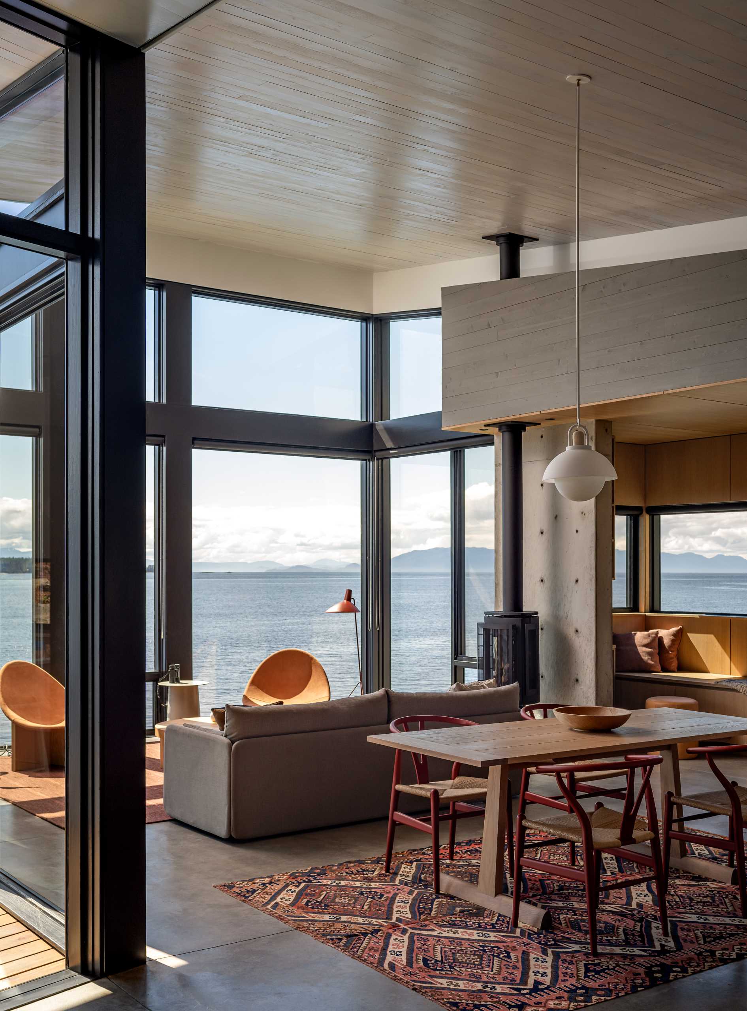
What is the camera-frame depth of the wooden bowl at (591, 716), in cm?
472.3
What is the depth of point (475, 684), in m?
6.543
